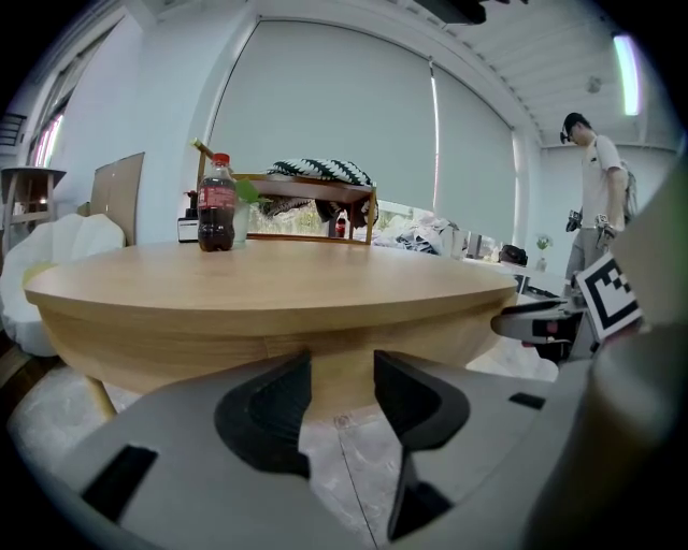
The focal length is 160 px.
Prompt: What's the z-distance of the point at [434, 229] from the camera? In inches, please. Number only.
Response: 43.8

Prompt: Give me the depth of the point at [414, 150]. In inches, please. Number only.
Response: 41.5

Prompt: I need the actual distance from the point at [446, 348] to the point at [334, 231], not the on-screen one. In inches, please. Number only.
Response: 38.6

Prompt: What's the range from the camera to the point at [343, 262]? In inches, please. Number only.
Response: 8.4

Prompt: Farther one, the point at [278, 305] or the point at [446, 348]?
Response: point at [446, 348]

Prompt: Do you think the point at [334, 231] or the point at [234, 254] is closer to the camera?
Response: point at [234, 254]

